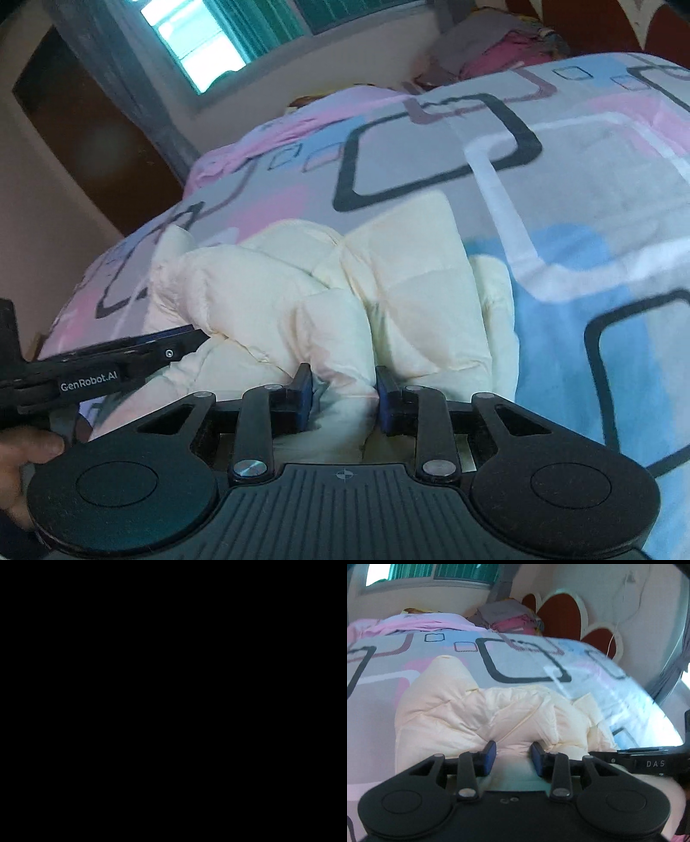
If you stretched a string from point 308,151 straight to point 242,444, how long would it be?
Approximately 0.547 meters.
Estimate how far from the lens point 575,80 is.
Approximately 0.342 meters.
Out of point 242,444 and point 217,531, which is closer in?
Point 217,531.
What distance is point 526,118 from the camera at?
Approximately 0.322 meters.
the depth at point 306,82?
Approximately 1.532 meters.
